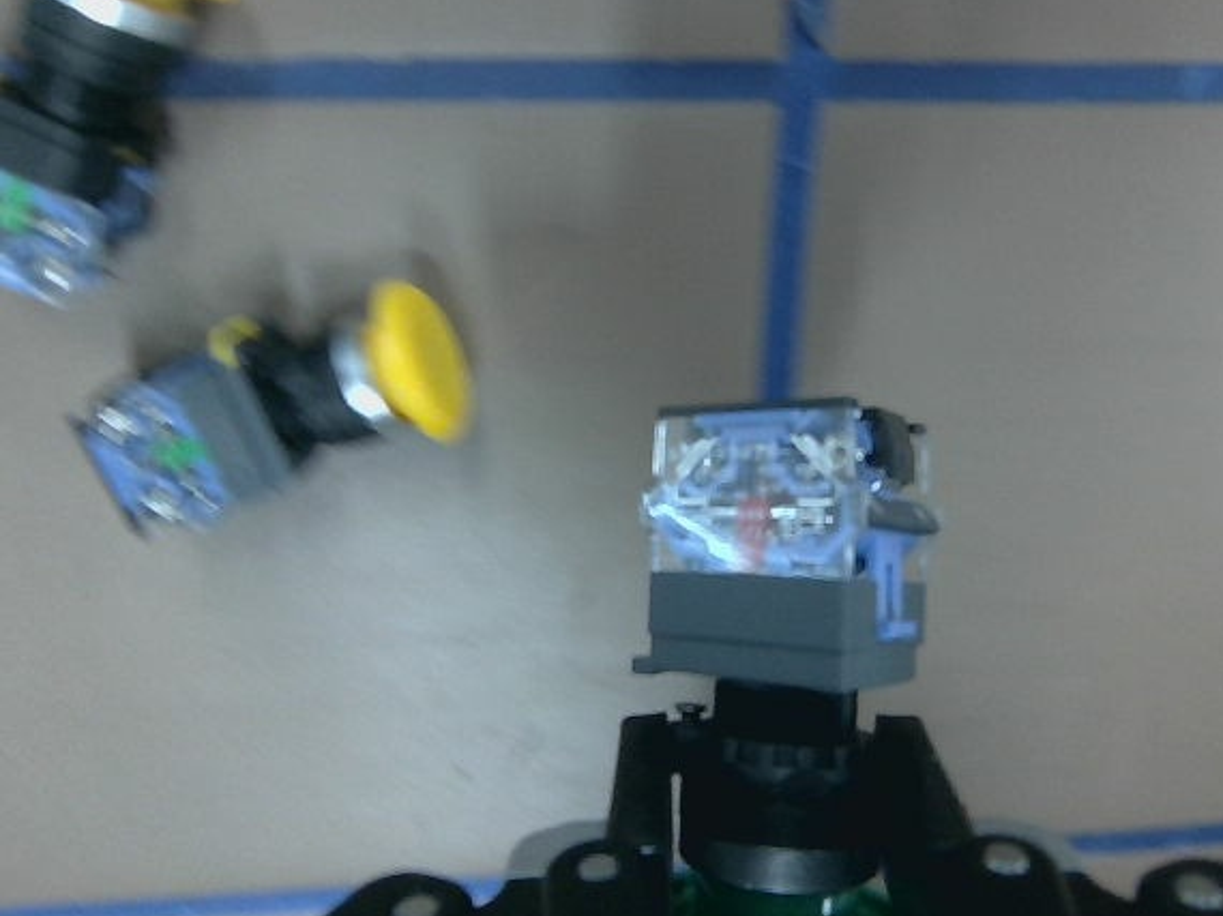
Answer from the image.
Prompt: Quick question, how long is the yellow cap at (x=413, y=346), in metres?
Response: 0.044 m.

Prompt: please estimate depth for the yellow cap at (x=413, y=346)
I need it in metres.
Response: 0.245 m.

